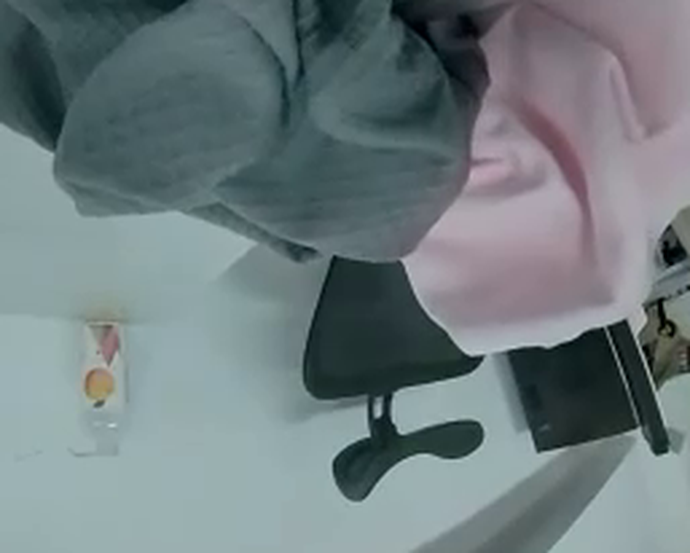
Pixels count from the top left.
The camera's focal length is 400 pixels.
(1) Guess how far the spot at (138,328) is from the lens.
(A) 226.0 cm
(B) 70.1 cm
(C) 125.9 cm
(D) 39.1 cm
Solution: (B)
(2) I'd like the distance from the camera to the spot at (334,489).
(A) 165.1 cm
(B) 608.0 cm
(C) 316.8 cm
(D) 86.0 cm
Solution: (D)
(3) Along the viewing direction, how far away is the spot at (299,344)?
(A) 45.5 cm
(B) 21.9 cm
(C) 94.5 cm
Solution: (C)
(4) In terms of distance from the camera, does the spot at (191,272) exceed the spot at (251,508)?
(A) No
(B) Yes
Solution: (A)
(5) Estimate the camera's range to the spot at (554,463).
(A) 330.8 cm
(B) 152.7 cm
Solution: (B)
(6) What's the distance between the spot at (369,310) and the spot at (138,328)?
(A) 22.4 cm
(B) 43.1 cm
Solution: (B)
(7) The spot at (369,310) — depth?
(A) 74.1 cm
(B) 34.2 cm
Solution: (A)
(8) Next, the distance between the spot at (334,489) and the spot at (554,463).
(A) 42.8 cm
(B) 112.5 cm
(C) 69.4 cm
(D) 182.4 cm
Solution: (B)
